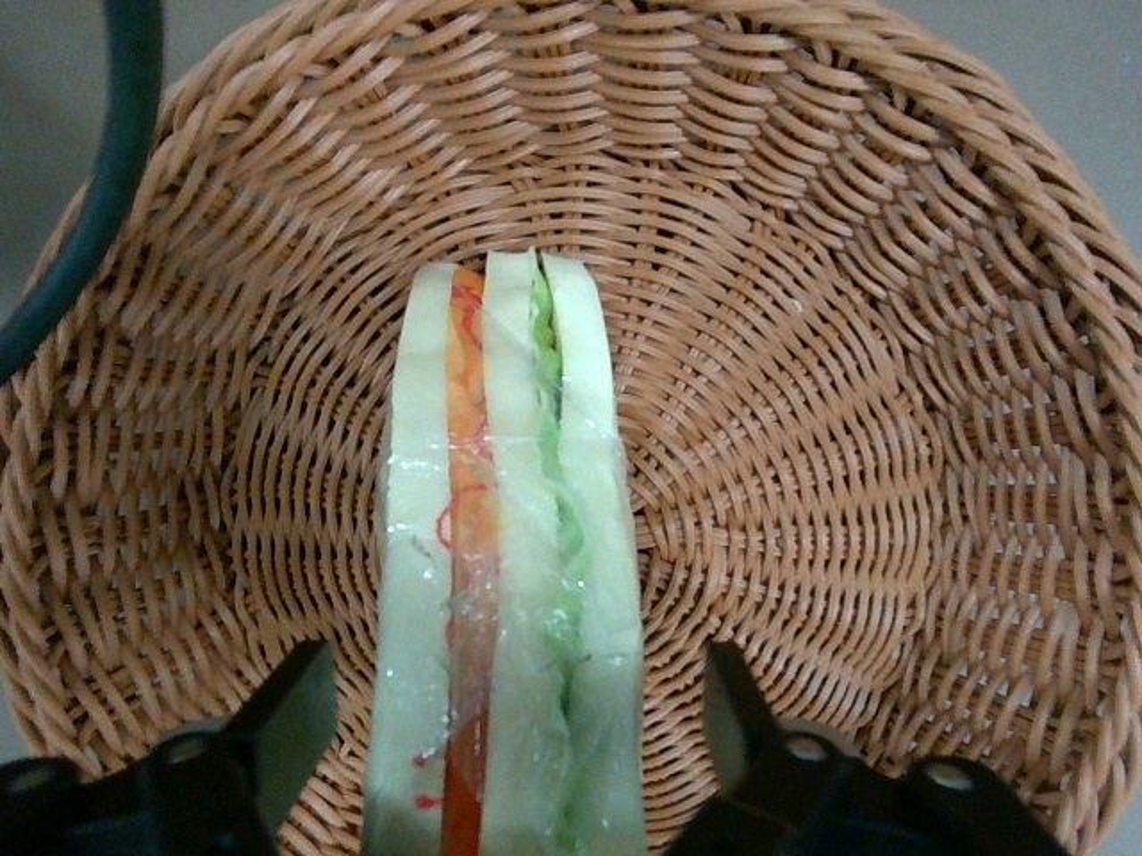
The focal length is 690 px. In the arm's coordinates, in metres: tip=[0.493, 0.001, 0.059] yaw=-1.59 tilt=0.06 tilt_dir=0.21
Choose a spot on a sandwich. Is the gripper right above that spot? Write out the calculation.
Sandwich: pixel (504, 589)
Spot straight below the gripper: (524, 658)
Offset right in the image: about -0.002 m
Offset up in the image: about 0.028 m
Image right, in the arm's axes = (cos(yaw), sin(yaw)) = (cos(-1.59), sin(-1.59)) = (-0.019, -1.000)
Image up, in the arm's axes = (-sin(yaw), cos(yaw)) = (1.000, -0.019)
Move = offset right * image right + offset up * image up = -0.002 * (-0.019, -1.000) + 0.028 * (1.000, -0.019) = (0.028, 0.001) m
Target = tip + move = (0.493, 0.001) + (0.028, 0.001) = (0.521, 0.002) m
Length of the move = sqrt(0.028^2 + 0.001^2) = 0.028 m
Lined up (within 0.02 m)? 0.028 >= 0.02, so no
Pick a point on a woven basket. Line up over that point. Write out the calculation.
Woven basket: pixel (857, 357)
Spot straight below the gripper: (524, 658)
Offset right in the image: about 0.094 m
Offset up in the image: about 0.070 m
Image right, in the arm's axes = (cos(yaw), sin(yaw)) = (cos(-1.59), sin(-1.59)) = (-0.019, -1.000)
Image up, in the arm's axes = (-sin(yaw), cos(yaw)) = (1.000, -0.019)
Move = offset right * image right + offset up * image up = 0.094 * (-0.019, -1.000) + 0.070 * (1.000, -0.019) = (0.068, -0.095) m
Target = tip + move = (0.493, 0.001) + (0.068, -0.095) = (0.561, -0.094) m
Length of the move = sqrt(0.068^2 + (-0.095)^2) = 0.117 m
Lined up before the move (within 0.02 m)? 0.117 >= 0.02, so no
